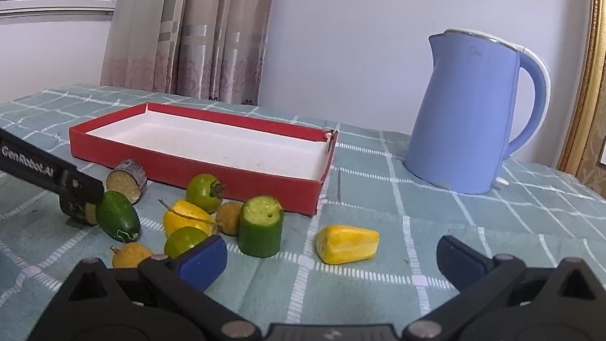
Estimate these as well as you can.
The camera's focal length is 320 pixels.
Question: Set down on a tray, which would leave more free space on it, the green fruit at column 115, row 214 or the blue kettle? Answer in JSON.
Answer: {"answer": "the green fruit"}

Question: After rotating the picture half a turn, is the yellow fruit at column 338, row 243 on the left or right of the blue kettle? Answer in JSON.
Answer: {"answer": "right"}

Question: Starting at the yellow fruit at column 338, row 243 in the picture, which direction, left or right, leads horizontally to the green fruit at column 115, row 214? Answer in JSON.
Answer: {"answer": "left"}

Question: If I'm looking into the lens and want the brownish-yellow round fruit at column 229, row 213 moved next to the blue kettle, do I move it to my left or right? Answer in JSON.
Answer: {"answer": "left"}

Question: In the camera view, does sliding the brownish-yellow round fruit at column 229, row 213 away from the green fruit at column 115, row 214 mean moving it right or left? Answer in JSON.
Answer: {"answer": "right"}

Question: Would a sleeve tailored to the green fruit at column 115, row 214 be too loose on the blue kettle? Answer in JSON.
Answer: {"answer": "no"}

